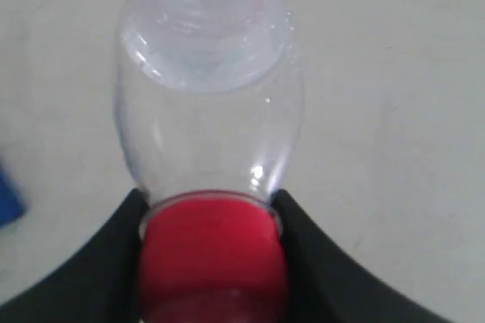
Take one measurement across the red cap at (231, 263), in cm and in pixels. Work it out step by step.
Physical size ≈ 2.8 cm
Opposite edges: (140, 263), (285, 263)
Apparent size = 285 - 140 = 145 px
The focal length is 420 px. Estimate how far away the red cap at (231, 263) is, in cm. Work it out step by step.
Depth = focal length · physical size / apparent size = 420 · 2.8 / 145 = 8.1 cm
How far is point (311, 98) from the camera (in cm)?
31.6
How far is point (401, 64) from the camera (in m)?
0.328
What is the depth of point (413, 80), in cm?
32.8
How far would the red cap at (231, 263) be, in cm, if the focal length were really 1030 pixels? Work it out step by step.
Depth = focal length · physical size / apparent size = 1030 · 2.8 / 145 = 19.9 cm
